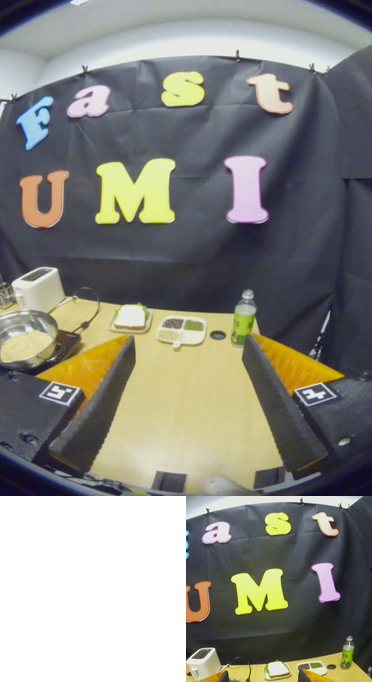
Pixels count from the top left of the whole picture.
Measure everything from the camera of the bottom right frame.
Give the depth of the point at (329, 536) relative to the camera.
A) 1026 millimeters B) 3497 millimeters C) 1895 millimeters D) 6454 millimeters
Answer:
A
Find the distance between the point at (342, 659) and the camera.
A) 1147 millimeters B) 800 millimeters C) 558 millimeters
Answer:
C
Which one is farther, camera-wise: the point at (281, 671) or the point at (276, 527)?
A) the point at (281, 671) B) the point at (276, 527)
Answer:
B
